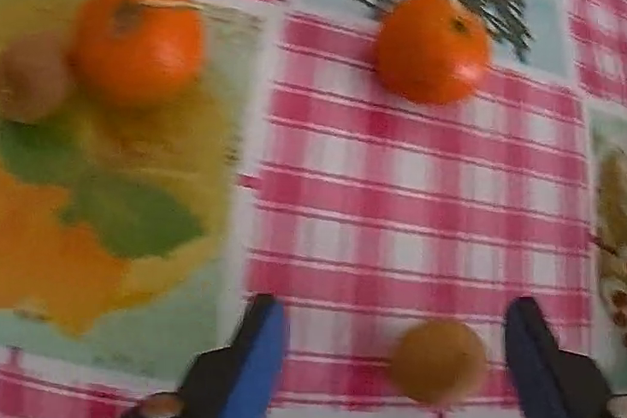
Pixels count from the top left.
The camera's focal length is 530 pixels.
Question: To put the brown kiwi at the image centre by turning the camera, should the camera turn left or right?
Answer: Right

Question: If the arm reached for the image centre instead of the brown kiwi, which way would it need to shift to reach the brown kiwi, left or right?
Answer: Right

